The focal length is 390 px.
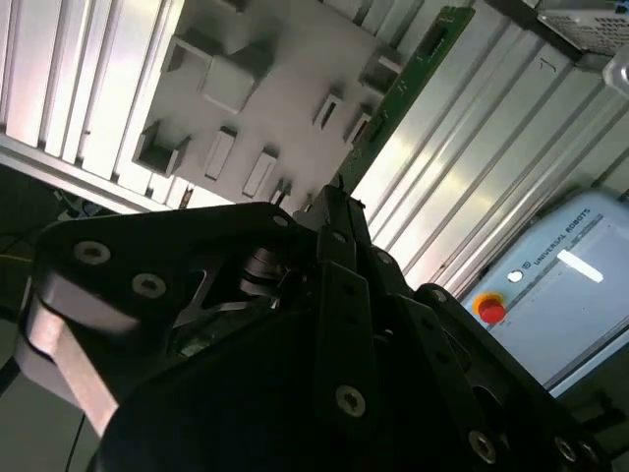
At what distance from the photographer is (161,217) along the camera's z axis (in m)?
0.093

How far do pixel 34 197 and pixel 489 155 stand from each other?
1.502 m

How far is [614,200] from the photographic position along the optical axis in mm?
413

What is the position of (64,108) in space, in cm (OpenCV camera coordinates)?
(-25.4, -12.7, 39.4)

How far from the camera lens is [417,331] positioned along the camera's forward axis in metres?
0.091

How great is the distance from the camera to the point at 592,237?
0.431m

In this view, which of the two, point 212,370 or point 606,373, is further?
point 606,373

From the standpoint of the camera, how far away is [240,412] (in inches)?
2.44

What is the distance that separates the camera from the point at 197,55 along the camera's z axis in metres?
0.360

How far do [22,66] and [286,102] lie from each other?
259mm

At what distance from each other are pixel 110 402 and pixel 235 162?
0.368 metres

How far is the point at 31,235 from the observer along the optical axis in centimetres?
144.2

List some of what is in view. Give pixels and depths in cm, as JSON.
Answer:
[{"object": "ram", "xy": [402, 94], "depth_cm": 16.7}]

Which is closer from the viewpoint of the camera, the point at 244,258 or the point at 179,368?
the point at 179,368

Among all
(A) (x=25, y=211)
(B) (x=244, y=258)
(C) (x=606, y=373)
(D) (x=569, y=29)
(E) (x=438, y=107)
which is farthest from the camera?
(C) (x=606, y=373)

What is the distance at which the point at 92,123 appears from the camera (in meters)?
0.401

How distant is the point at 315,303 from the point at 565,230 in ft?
1.424

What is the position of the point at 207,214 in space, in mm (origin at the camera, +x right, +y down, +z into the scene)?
(-28, -5, 103)
